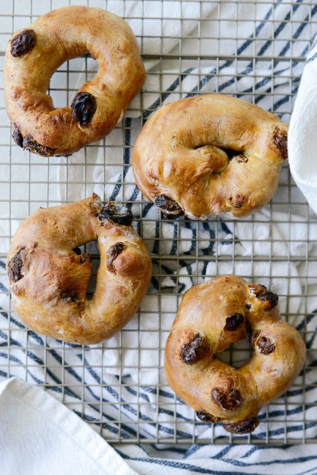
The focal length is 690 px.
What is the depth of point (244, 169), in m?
0.444
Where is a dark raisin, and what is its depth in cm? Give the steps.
Pixel: (116, 214)
Edges: (98, 211), (132, 218)
Size in the image = √((132 − 98)² + (218 − 211)²) = 35 px
Real size ≈ 2.3 cm
Depth = focal length × real size ÷ size in the image = 690 × 2.3 ÷ 35 = 45.3 cm
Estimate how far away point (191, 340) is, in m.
0.445
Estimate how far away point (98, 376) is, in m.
0.489
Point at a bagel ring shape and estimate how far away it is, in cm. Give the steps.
Pixel: (213, 335)
Edges: (228, 275), (233, 432)
Size in the image = √((233 − 228)² + (432 − 275)²) = 157 px
Real size ≈ 10.3 cm
Depth = focal length × real size ÷ size in the image = 690 × 10.3 ÷ 157 = 45.3 cm
